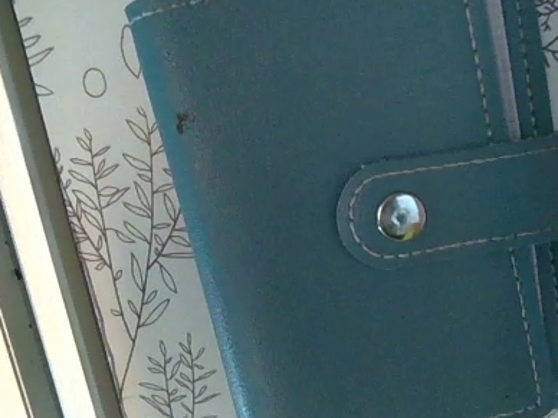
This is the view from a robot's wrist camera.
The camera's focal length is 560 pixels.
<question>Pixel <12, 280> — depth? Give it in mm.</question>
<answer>about 142 mm</answer>
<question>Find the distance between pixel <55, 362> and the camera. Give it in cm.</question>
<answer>about 14 cm</answer>
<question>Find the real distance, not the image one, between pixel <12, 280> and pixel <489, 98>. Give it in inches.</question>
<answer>about 5 in</answer>
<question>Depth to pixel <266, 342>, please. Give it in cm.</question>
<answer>about 12 cm</answer>
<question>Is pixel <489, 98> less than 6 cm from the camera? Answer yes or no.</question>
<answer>no</answer>
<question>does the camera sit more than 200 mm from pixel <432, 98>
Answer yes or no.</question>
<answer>no</answer>
